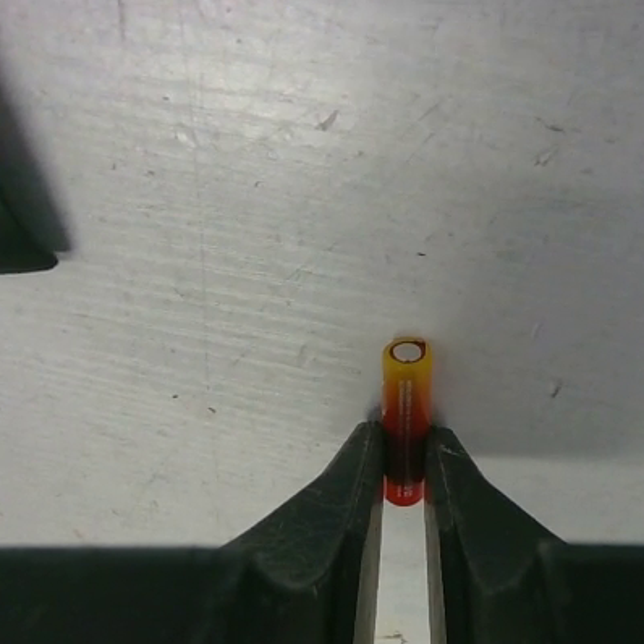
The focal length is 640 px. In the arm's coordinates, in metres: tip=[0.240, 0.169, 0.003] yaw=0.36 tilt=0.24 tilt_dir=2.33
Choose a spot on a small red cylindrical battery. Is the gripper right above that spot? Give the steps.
Small red cylindrical battery: at (406, 358)
Going straight down, the gripper lands at: (403, 437)
Gap right in the picture: about 0.001 m
Gap up in the picture: about 0.026 m
Picture right, in the arm's axes = (cos(yaw), sin(yaw)) = (cos(0.36), sin(0.36)) = (0.936, 0.352)
Picture up, in the arm's axes = (-sin(yaw), cos(yaw)) = (-0.352, 0.936)
Move = gap right * picture right + gap up * picture up = 0.001 * (0.936, 0.352) + 0.026 * (-0.352, 0.936) = (-0.008, 0.025) m
Goal = tip + move = (0.240, 0.169) + (-0.008, 0.025) = (0.232, 0.194) m
Length of the move = sqrt((-0.008)^2 + 0.025^2) = 0.026 m
Lined up (within 0.02 m)? 0.026 >= 0.02, so no
